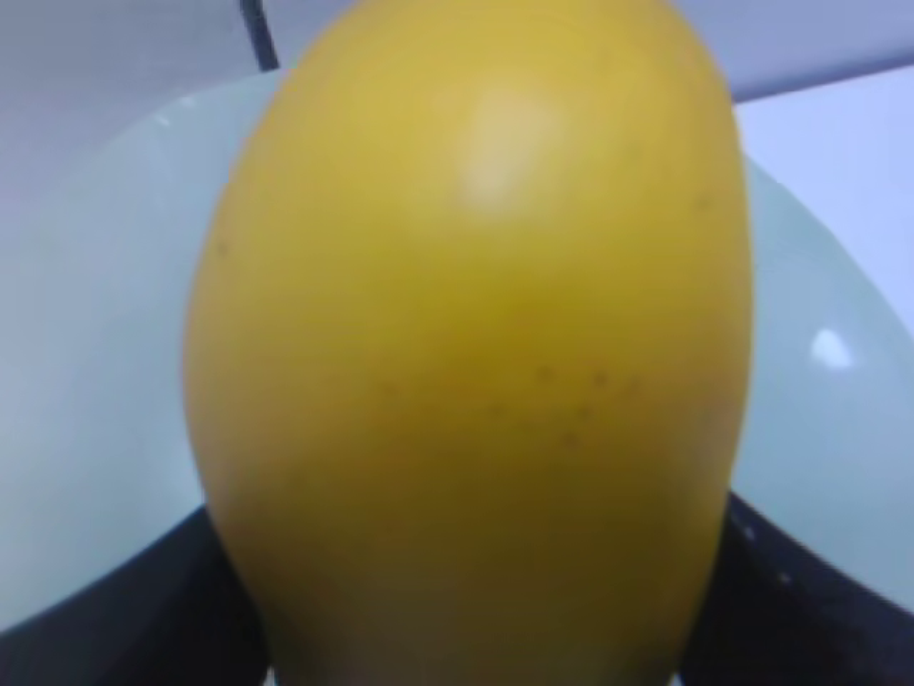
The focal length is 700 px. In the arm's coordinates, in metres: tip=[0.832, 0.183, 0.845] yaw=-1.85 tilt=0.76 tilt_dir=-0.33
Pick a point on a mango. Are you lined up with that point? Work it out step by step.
Mango: pixel (470, 343)
Going straight down, the gripper lands at: (473, 524)
Gap right in the picture ~ -0.006 m
Gap up in the picture ~ 0.009 m
Picture right, in the arm's axes = (cos(yaw), sin(yaw)) = (cos(-1.85), sin(-1.85)) = (-0.276, -0.961)
Picture up, in the arm's axes = (-sin(yaw), cos(yaw)) = (0.961, -0.276)
Move = gap right * picture right + gap up * picture up = -0.006 * (-0.276, -0.961) + 0.009 * (0.961, -0.276) = (0.010, 0.003) m
Target = tip + move = (0.832, 0.183) + (0.010, 0.003) = (0.842, 0.186) m
Distance to move = sqrt(0.010**2 + 0.003**2) = 0.010 m
Lined up (within 0.02 m)? 0.010 < 0.02, so yes
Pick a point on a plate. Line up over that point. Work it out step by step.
Plate: pixel (102, 358)
Going straight down, the gripper lands at: (473, 524)
Gap right in the picture ~ -0.080 m
Gap up in the picture ~ 0.036 m
Picture right, in the arm's axes = (cos(yaw), sin(yaw)) = (cos(-1.85), sin(-1.85)) = (-0.276, -0.961)
Picture up, in the arm's axes = (-sin(yaw), cos(yaw)) = (0.961, -0.276)
Move = gap right * picture right + gap up * picture up = -0.080 * (-0.276, -0.961) + 0.036 * (0.961, -0.276) = (0.057, 0.067) m
Target = tip + move = (0.832, 0.183) + (0.057, 0.067) = (0.889, 0.250) m
Distance to move = sqrt(0.057**2 + 0.067**2) = 0.088 m
Lined up before moving (within 0.02 m)? 0.088 >= 0.02, so no
